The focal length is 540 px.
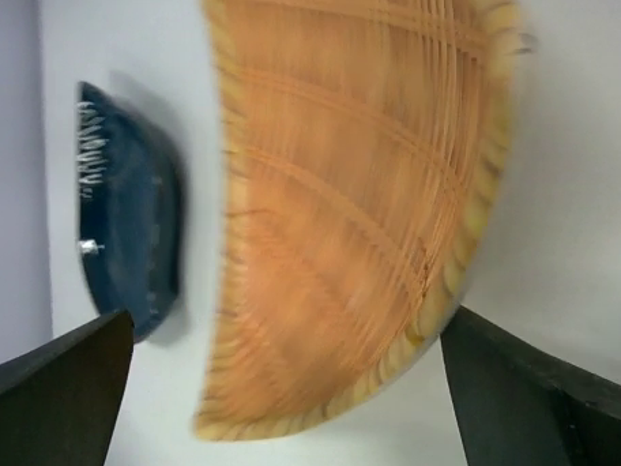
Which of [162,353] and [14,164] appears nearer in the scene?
[162,353]

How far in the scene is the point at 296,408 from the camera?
20.2 cm

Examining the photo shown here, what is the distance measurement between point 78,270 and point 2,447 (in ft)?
1.643

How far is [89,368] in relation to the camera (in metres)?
0.119

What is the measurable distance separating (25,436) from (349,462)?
0.641ft

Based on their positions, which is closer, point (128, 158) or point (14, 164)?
point (128, 158)

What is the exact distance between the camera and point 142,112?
1.389 feet

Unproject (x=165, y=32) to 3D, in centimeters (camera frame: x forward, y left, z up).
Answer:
(39.2, 10.5, 14.5)

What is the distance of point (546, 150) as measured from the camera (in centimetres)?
18.4

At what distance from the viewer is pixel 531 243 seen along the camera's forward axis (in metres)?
0.189

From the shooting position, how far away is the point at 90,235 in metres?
0.427

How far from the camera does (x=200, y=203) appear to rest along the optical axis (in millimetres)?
360

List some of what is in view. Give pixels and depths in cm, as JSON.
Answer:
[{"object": "table", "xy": [602, 235], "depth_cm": 17.1}]

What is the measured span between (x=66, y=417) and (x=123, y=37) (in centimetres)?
40.8

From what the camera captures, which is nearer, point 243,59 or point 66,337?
point 66,337

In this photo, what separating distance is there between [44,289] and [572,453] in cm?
67.1

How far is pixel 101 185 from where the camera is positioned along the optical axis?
0.418 meters

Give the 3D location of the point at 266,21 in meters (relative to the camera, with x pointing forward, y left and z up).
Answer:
(0.241, 0.020, 0.094)
